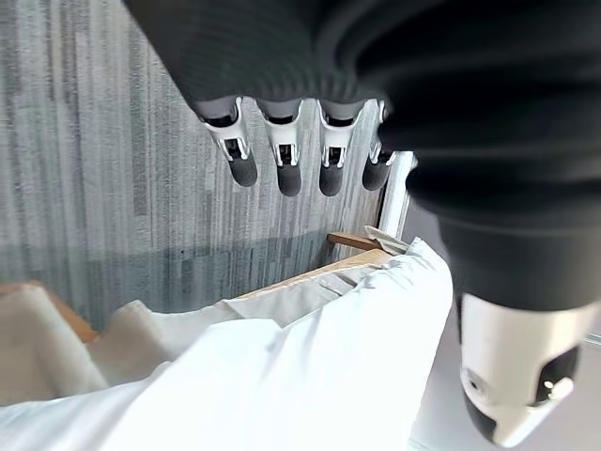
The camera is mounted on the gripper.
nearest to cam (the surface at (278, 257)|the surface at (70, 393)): the surface at (70, 393)
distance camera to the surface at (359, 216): 152.4 cm
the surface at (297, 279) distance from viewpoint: 68.2 cm
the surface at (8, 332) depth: 28.1 cm
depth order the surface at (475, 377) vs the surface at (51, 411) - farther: the surface at (51, 411)
